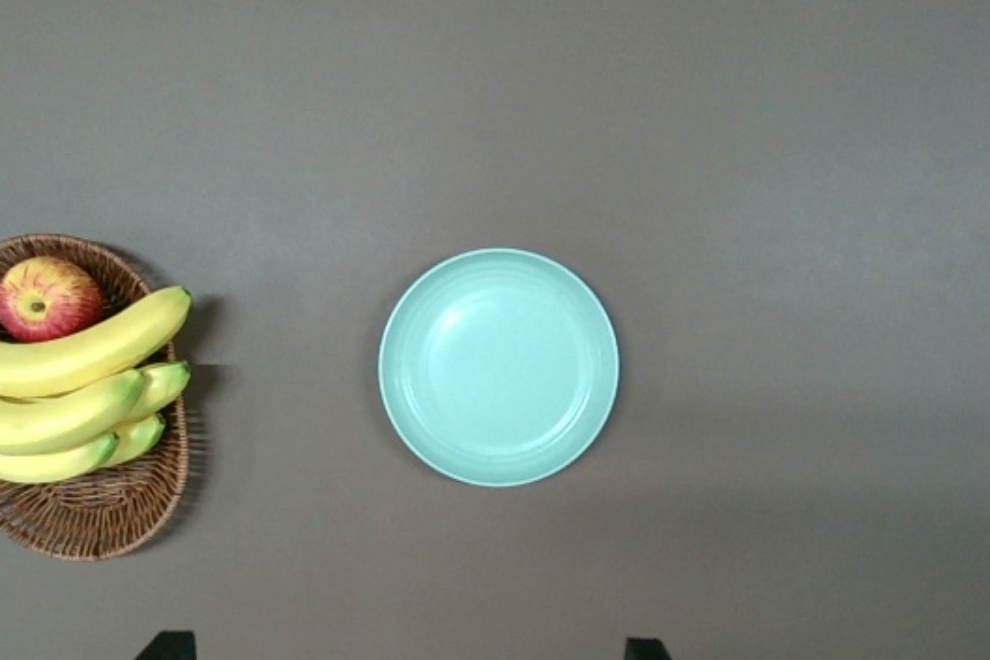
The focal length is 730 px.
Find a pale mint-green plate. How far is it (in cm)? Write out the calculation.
Position in the image: (498, 346)
Endpoints: (378, 367), (618, 367)
Apparent size = 618 - 378 = 240 px
Physical size ~ 19.9 cm
Depth = focal length * physical size / apparent size = 730 * 19.9 / 240 = 60.5 cm
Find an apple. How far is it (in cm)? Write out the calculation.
Position in the image: (45, 300)
Endpoints: (48, 257), (48, 339)
Apparent size = 339 - 257 = 82 px
Physical size ~ 6.4 cm
Depth = focal length * physical size / apparent size = 730 * 6.4 / 82 = 57.0 cm
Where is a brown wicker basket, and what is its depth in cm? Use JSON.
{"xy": [107, 511], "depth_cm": 64.6}
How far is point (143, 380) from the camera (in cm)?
56.7
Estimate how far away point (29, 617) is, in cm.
67.4
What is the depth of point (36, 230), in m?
0.62
